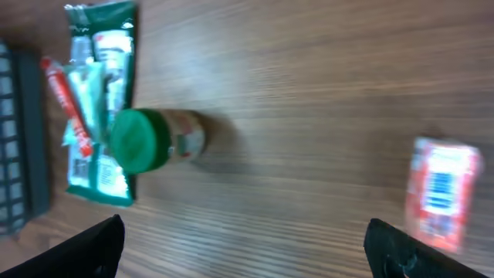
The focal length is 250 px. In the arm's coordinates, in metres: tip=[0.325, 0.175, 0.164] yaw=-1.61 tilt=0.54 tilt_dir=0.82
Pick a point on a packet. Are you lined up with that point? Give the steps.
Packet: at (446, 161)
Going straight down, the gripper lands at: (317, 160)
Offset right in the picture ≈ 0.090 m
Offset up in the picture ≈ 0.015 m
Picture right, in the arm's axes = (cos(yaw), sin(yaw)) = (cos(-1.61), sin(-1.61)) = (-0.039, -0.999)
Picture up, in the arm's axes = (-sin(yaw), cos(yaw)) = (0.999, -0.039)
Move = offset right · picture right + offset up · picture up = 0.090 · (-0.039, -0.999) + 0.015 · (0.999, -0.039) = (0.011, -0.090) m
New position = tip + move = (0.325, 0.175) + (0.011, -0.090) = (0.336, 0.085) m
Distance to move = √(0.011² + (-0.090)²) = 0.091 m
Lined up (within 0.02 m)? 0.091 ≥ 0.02, so no
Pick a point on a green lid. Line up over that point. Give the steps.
Green lid: at (140, 136)
Going straight down, the gripper lands at: (317, 160)
Offset right in the picture ≈ -0.154 m
Offset up in the picture ≈ 0.024 m
Picture right, in the arm's axes = (cos(yaw), sin(yaw)) = (cos(-1.61), sin(-1.61)) = (-0.039, -0.999)
Picture up, in the arm's axes = (-sin(yaw), cos(yaw)) = (0.999, -0.039)
Move = offset right · picture right + offset up · picture up = -0.154 · (-0.039, -0.999) + 0.024 · (0.999, -0.039) = (0.030, 0.153) m
New position = tip + move = (0.325, 0.175) + (0.030, 0.153) = (0.355, 0.328) m
Distance to move = √(0.030² + 0.153²) = 0.156 m
Lined up before moving (within 0.02 m)? 0.156 ≥ 0.02, so no
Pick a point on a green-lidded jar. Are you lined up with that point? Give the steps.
Green-lidded jar: at (157, 136)
Going straight down, the gripper lands at: (317, 160)
Offset right in the picture ≈ -0.136 m
Offset up in the picture ≈ 0.025 m
Picture right, in the arm's axes = (cos(yaw), sin(yaw)) = (cos(-1.61), sin(-1.61)) = (-0.039, -0.999)
Picture up, in the arm's axes = (-sin(yaw), cos(yaw)) = (0.999, -0.039)
Move = offset right · picture right + offset up · picture up = -0.136 · (-0.039, -0.999) + 0.025 · (0.999, -0.039) = (0.030, 0.135) m
New position = tip + move = (0.325, 0.175) + (0.030, 0.135) = (0.355, 0.310) m
Distance to move = √(0.030² + 0.135²) = 0.138 m
Lined up (within 0.02 m)? 0.138 ≥ 0.02, so no
